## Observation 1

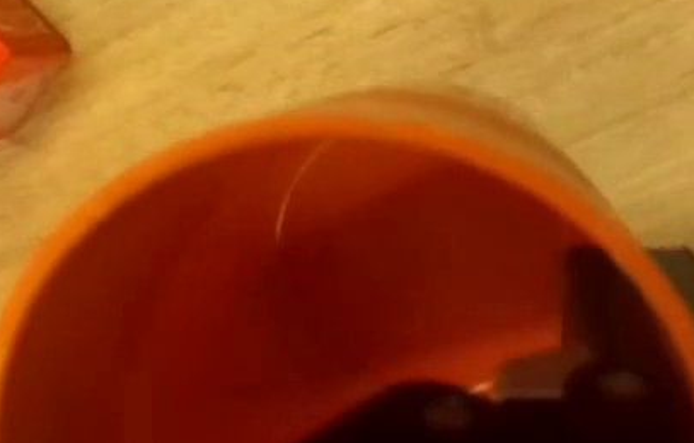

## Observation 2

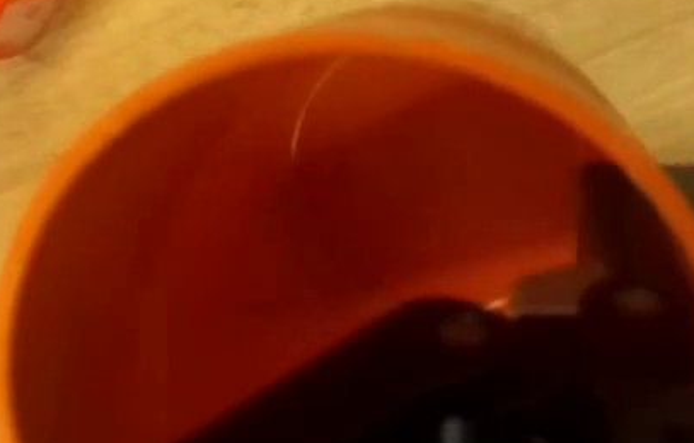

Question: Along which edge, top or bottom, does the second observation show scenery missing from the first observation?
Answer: bottom

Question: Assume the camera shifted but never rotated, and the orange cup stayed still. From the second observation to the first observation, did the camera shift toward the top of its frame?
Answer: yes

